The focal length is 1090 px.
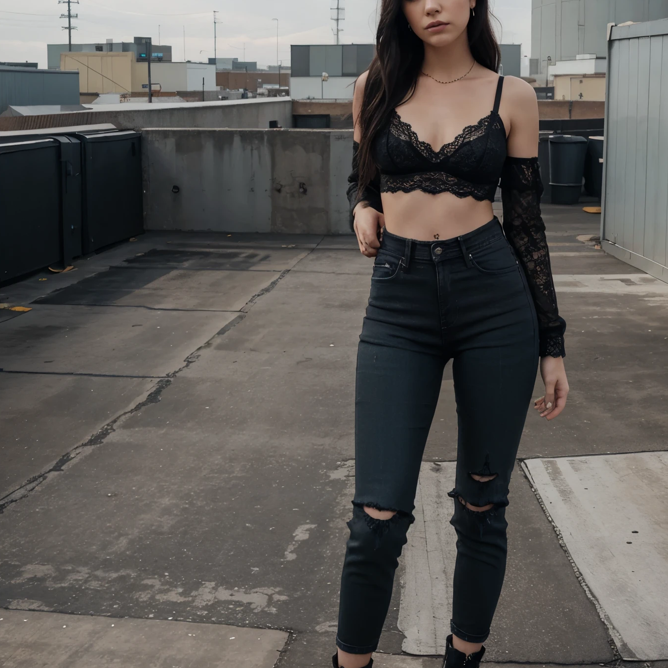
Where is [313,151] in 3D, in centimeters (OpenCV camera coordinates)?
(-27, -242, 1438)

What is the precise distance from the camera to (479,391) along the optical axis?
2649 mm

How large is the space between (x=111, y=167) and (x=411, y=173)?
11.2 metres

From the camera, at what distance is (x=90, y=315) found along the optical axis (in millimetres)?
9156

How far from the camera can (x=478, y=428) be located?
269 cm

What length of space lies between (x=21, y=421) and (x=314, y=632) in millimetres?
3048

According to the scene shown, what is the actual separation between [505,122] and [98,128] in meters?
11.9

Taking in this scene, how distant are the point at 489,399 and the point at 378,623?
0.61 m

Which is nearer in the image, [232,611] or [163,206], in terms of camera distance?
[232,611]

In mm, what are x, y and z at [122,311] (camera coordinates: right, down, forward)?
(-1814, -191, 9291)

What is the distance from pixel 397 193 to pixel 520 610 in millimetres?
1707

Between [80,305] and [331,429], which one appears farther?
[80,305]

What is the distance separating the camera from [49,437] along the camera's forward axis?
5.78 meters

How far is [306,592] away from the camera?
12.7 feet

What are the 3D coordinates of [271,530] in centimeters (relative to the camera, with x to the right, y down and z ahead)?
(-26, 80, 447)

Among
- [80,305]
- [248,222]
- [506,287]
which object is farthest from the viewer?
[248,222]

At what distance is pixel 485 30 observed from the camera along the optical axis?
9.10ft

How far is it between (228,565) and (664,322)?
5.62m

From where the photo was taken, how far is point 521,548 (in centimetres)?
428

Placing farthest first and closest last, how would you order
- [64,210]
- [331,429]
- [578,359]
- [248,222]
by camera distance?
[248,222] → [64,210] → [578,359] → [331,429]

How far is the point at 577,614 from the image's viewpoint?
3.69 meters

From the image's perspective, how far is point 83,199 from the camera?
40.8 feet

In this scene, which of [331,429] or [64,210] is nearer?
[331,429]
